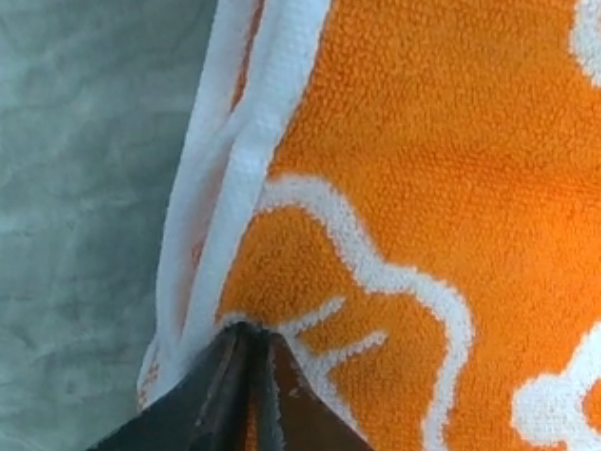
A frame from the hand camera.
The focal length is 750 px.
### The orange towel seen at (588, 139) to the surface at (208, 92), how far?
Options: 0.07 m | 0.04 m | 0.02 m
0.07 m

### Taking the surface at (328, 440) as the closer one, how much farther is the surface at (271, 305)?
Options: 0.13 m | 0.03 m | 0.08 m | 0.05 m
0.05 m

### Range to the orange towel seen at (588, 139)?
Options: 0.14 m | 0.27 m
0.14 m

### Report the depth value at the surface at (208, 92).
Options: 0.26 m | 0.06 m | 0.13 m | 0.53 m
0.13 m

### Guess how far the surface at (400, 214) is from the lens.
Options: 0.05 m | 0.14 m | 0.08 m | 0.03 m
0.14 m

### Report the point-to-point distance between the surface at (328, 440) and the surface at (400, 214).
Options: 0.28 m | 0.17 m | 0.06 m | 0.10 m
0.06 m

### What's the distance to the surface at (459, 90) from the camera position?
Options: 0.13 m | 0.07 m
0.13 m

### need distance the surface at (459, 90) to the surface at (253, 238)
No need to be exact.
0.04 m

